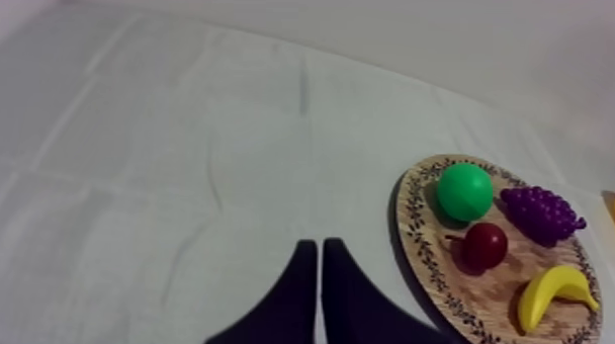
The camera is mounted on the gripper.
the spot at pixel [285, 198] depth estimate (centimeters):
39.1
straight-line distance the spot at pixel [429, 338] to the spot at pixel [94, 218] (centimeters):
33.3
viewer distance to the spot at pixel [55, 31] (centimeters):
51.2
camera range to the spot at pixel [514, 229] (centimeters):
43.4
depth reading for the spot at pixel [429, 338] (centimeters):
6.4
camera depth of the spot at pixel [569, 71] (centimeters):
65.0
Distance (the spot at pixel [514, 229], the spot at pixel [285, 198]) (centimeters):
28.5
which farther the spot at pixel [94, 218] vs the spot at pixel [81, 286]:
spot at pixel [94, 218]
